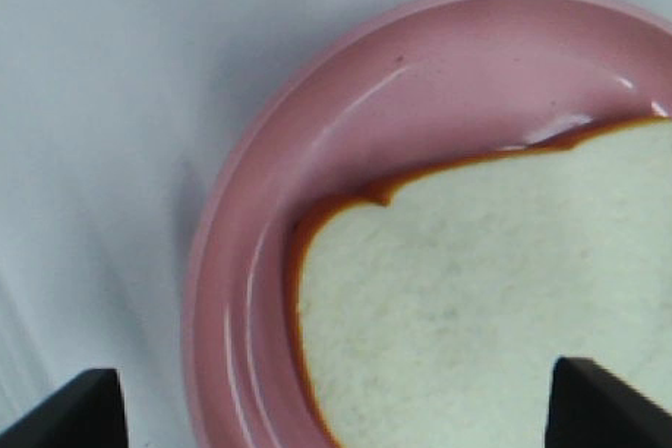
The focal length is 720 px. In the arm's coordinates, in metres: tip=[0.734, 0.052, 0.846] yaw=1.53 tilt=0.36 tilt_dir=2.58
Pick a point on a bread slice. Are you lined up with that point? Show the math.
Bread slice: at (444, 286)
Where the gripper would land: (261, 308)
Gap right in the image: about 0.053 m
Gap up in the image: about 0.009 m
Image right, in the arm's axes = (cos(yaw), sin(yaw)) = (cos(1.53), sin(1.53)) = (0.041, 0.999)
Image up, in the arm's axes = (-sin(yaw), cos(yaw)) = (-0.999, 0.041)
Move = gap right * image right + gap up * image up = 0.053 * (0.041, 0.999) + 0.009 * (-0.999, 0.041) = (-0.007, 0.053) m
Goal = tip + move = (0.734, 0.052) + (-0.007, 0.053) = (0.727, 0.105) m
Distance to move = sqrt((-0.007)^2 + 0.053^2) = 0.053 m
Lined up (within 0.02 m)? 0.053 >= 0.02, so no
